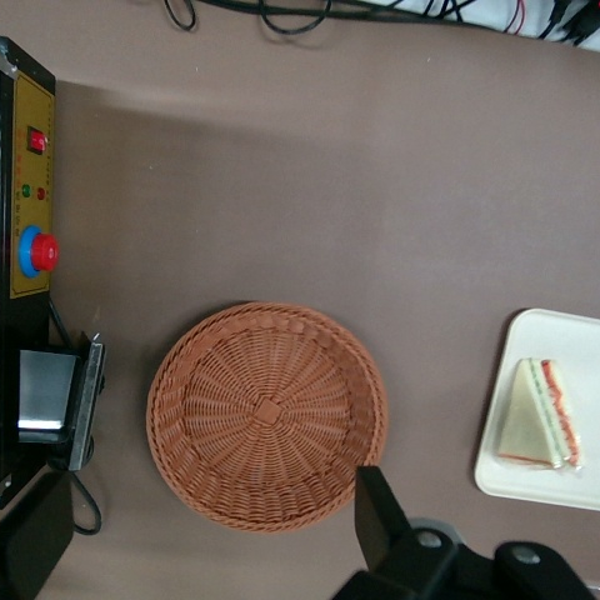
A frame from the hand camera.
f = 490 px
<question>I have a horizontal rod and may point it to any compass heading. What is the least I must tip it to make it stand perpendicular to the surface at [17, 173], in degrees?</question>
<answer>1</answer>
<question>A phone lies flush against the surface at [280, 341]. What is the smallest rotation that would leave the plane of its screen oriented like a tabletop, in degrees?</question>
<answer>8</answer>
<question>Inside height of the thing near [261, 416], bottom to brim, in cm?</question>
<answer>3.9</answer>
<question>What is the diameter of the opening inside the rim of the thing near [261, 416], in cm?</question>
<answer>27.5</answer>
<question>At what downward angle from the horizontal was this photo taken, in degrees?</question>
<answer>82</answer>
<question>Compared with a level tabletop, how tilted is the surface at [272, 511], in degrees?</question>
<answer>44</answer>
